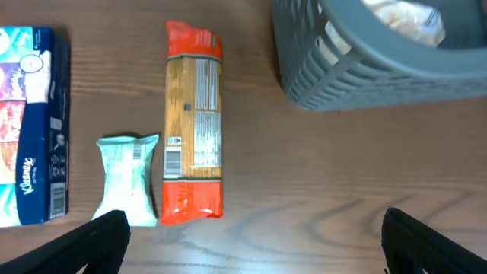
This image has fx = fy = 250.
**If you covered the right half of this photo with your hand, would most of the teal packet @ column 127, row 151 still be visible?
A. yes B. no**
A.

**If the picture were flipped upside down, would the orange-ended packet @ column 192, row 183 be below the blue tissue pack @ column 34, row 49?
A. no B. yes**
A.

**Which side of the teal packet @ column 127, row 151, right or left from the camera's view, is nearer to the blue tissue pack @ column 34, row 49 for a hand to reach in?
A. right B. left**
B.

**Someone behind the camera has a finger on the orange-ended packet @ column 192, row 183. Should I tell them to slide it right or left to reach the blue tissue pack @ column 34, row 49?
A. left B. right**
A.

